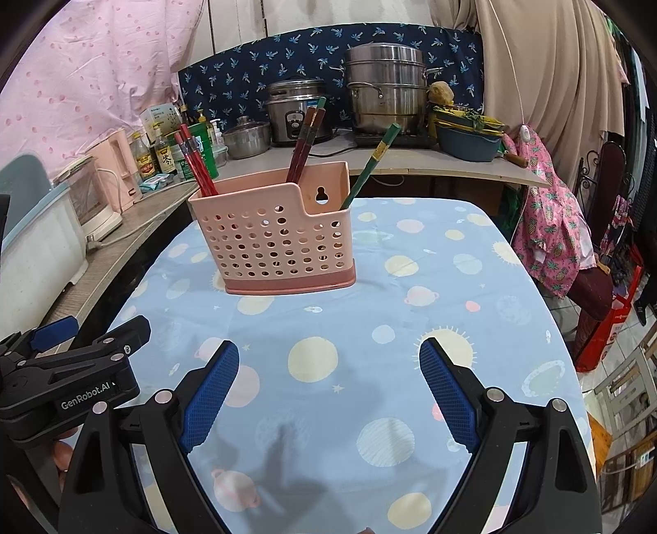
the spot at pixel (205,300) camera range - 336 mm.
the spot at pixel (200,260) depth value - 414 mm.
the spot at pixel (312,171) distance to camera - 286 mm.
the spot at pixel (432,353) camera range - 98 mm.
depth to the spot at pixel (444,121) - 613 mm.
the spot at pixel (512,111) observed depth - 708 mm.
